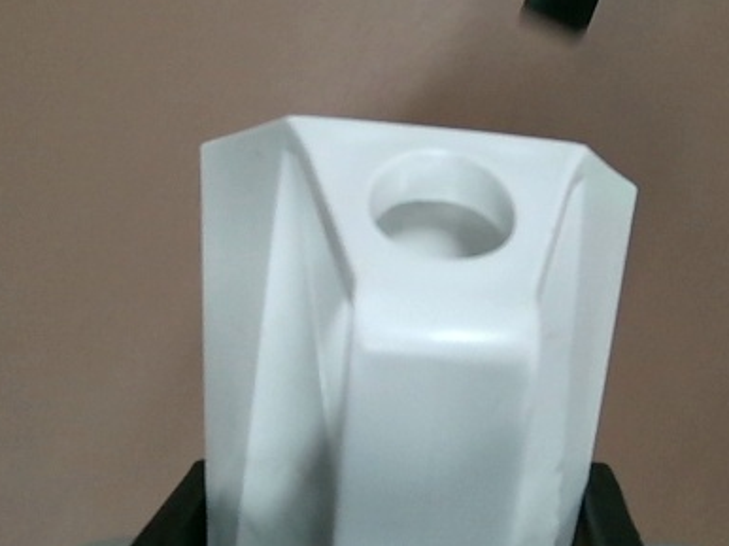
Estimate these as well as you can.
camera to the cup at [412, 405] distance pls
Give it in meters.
0.104 meters
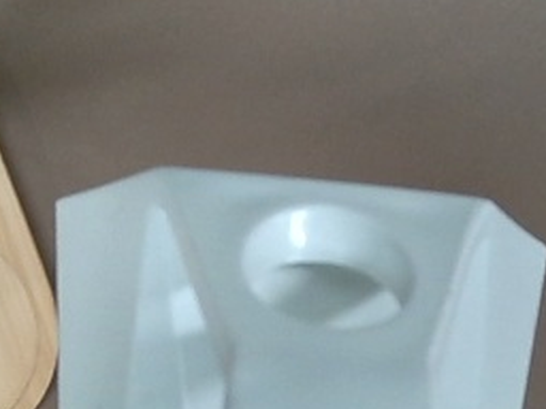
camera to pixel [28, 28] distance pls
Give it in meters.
0.411 meters
